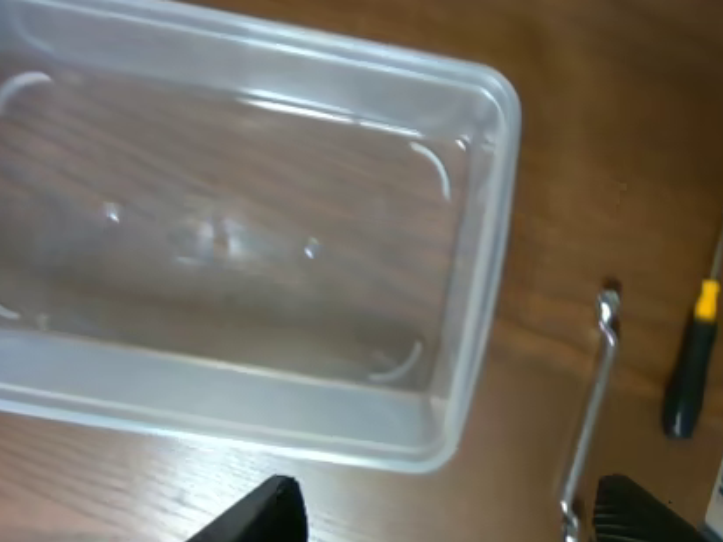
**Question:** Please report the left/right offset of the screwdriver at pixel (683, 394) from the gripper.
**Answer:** right 15 centimetres

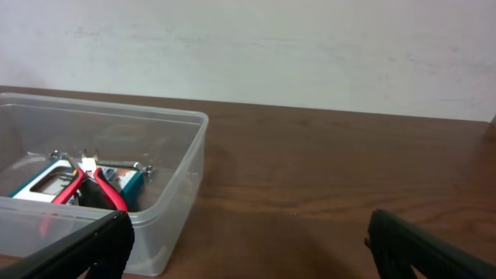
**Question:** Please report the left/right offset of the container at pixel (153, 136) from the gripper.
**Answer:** left 13 centimetres

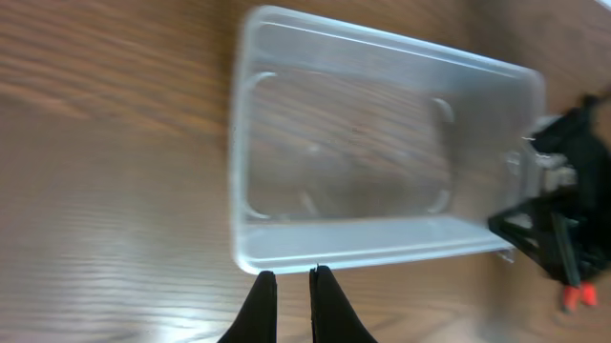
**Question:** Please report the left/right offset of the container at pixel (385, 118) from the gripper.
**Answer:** right 9 centimetres

